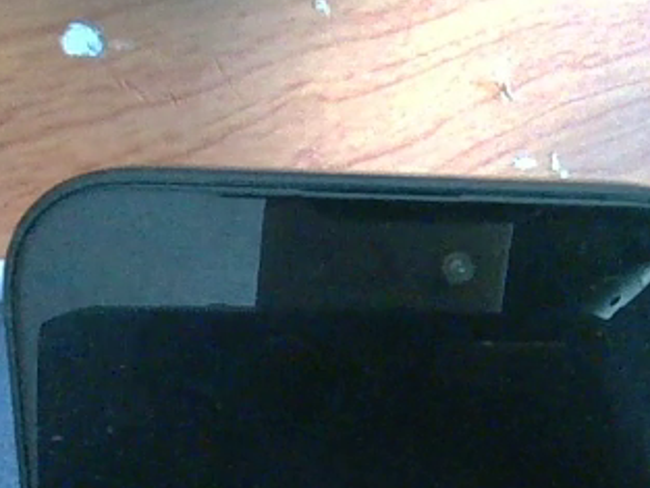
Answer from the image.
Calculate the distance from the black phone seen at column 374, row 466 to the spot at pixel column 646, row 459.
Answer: 0.027 m
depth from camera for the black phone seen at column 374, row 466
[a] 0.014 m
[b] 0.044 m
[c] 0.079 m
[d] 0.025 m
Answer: [c] 0.079 m
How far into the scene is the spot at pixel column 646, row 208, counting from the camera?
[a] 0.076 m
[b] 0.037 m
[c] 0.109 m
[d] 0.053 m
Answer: [a] 0.076 m
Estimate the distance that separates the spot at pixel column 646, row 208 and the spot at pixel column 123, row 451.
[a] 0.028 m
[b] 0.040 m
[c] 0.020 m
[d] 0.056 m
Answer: [d] 0.056 m
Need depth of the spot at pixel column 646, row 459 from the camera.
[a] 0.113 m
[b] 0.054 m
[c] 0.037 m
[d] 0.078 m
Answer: [d] 0.078 m
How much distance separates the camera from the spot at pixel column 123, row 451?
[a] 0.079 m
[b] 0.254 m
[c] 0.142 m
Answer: [a] 0.079 m
